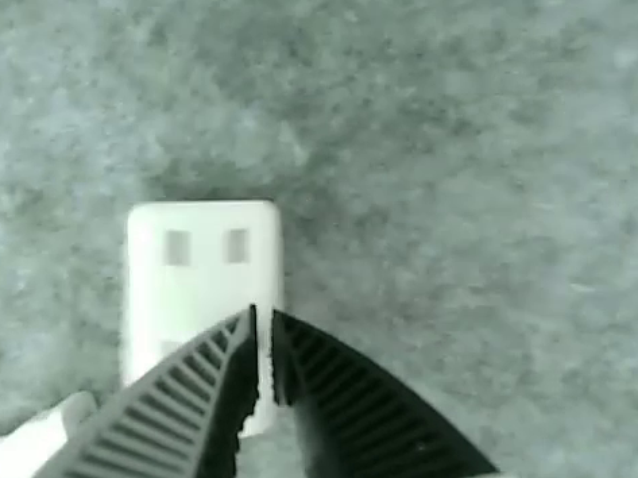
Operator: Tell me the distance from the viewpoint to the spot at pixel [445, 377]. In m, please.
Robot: 0.168 meters.
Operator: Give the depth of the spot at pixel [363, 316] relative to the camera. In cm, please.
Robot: 16.5 centimeters.
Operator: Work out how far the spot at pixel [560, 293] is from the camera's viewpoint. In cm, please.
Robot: 16.0 centimeters.
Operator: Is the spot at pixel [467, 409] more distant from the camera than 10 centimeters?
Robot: Yes.
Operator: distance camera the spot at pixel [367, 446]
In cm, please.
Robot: 8.8 centimeters.
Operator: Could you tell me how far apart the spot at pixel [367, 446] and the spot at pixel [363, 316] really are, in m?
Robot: 0.077 meters.
